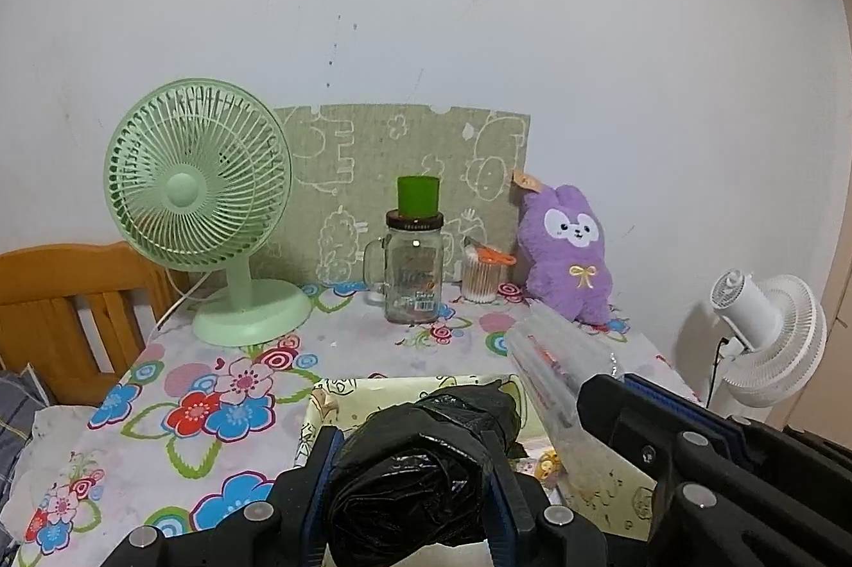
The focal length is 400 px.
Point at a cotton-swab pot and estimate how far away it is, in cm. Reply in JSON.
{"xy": [481, 276], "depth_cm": 55.8}
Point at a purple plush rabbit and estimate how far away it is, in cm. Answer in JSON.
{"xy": [571, 254], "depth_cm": 50.6}
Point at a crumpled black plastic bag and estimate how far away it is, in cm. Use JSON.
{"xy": [414, 491], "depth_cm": 7.8}
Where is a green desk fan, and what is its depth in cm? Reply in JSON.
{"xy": [202, 222], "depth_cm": 34.8}
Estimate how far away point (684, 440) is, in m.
0.070
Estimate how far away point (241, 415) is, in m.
0.361
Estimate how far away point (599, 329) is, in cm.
52.1
